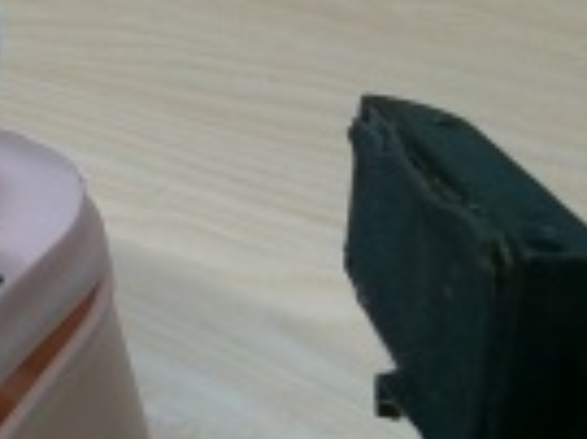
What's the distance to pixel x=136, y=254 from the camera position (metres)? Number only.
0.376
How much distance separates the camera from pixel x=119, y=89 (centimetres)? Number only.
44.2
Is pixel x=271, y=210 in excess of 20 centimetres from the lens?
yes
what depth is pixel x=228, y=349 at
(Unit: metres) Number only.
0.346
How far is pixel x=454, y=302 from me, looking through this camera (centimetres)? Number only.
8.2
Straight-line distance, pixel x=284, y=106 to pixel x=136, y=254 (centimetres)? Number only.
10.2
